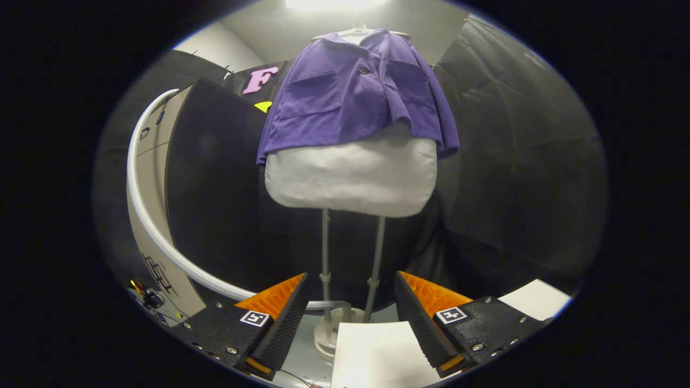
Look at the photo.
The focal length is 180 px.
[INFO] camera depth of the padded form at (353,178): 28cm.
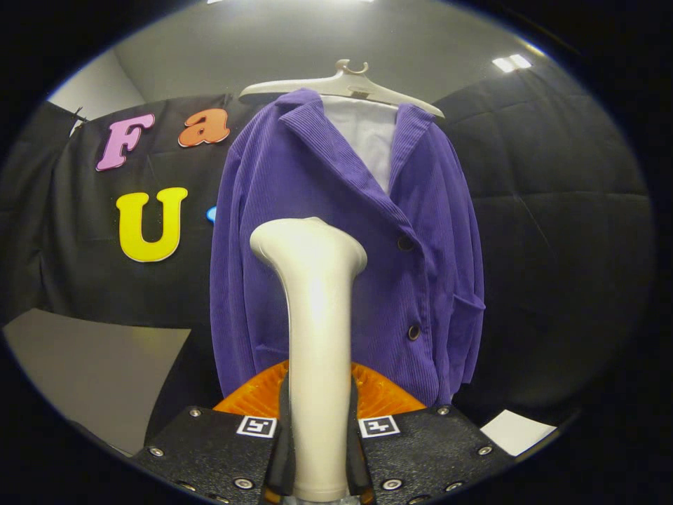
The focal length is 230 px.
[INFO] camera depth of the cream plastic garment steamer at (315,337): 11cm.
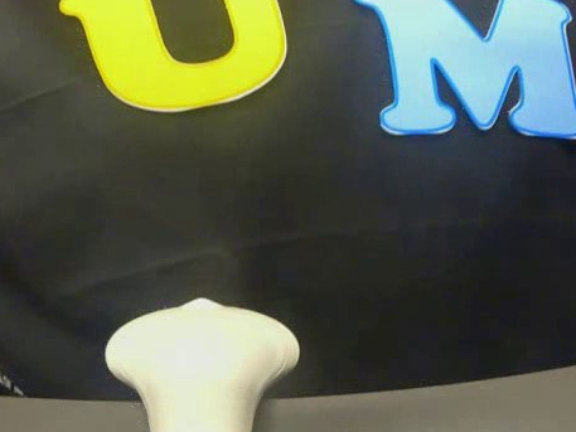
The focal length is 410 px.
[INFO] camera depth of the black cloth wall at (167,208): 65cm.
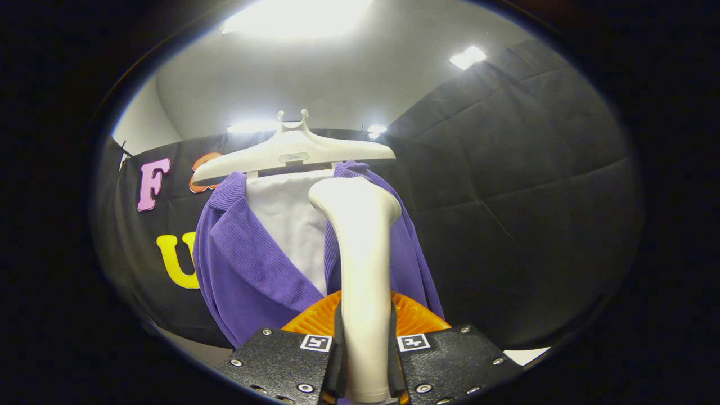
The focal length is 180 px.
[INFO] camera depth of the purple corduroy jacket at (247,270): 18cm.
